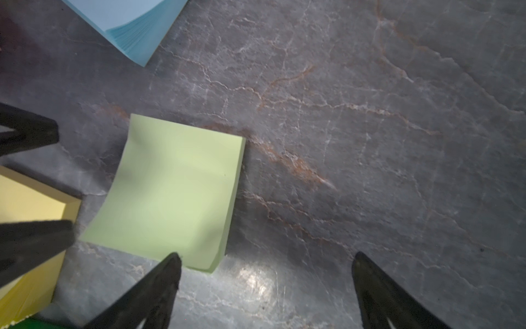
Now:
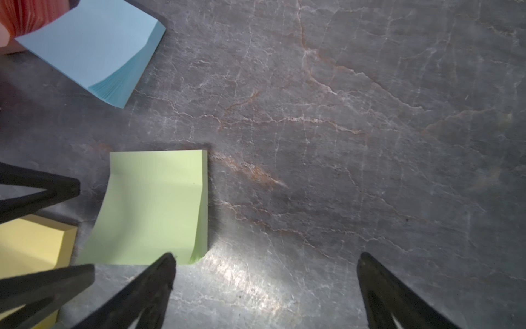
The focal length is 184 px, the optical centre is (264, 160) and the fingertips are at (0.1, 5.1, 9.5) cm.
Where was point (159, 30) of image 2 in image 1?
out of view
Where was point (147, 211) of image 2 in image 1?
[164, 194]
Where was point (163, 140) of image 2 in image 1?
[189, 111]
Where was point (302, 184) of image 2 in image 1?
[355, 188]
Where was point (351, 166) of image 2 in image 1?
[419, 174]
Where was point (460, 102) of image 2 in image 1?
out of view
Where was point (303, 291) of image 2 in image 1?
[340, 313]
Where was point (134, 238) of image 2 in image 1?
[145, 225]
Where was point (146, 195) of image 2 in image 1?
[165, 175]
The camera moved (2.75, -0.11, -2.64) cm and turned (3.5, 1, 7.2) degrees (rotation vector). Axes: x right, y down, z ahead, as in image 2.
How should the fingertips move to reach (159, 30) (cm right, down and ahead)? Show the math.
Same point in image 1: out of view, so can't triangulate
Depth by eye ≈ 15.6 cm
Right of the camera ≈ -8.9 cm
Down from the camera ≈ -10.2 cm
From the fingertips = (right, down, depth) − fingertips = (-8.9, -10.2, 15.6) − (0.1, 5.1, 9.5) = (-9.0, -15.3, 6.1) cm
Between the fingers? no
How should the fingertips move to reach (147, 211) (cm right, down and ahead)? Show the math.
Same point in image 1: (164, 194)
Lens distortion: small
Without the rotation = (164, 194) rotated by (-3.5, -1, -7.2) degrees = (164, 219)
Disparity in x = 164 − 147 = 17 px
Pixels from centre = 164 − 264 = -100 px
Depth = (focal length × move right − pixels from centre × move ahead) / disparity = (184 × 2.75 − (-100) × (-2.64)) / 17 = (506 − 264) / 17 = 242 / 17 = 14.2 cm
Right of the camera ≈ -9.0 cm
Down from the camera ≈ 3.7 cm
From the fingertips = (right, down, depth) − fingertips = (-9.0, 3.7, 14.2) − (0.1, 5.1, 9.5) = (-9.1, -1.4, 4.7) cm
Between the fingers? no
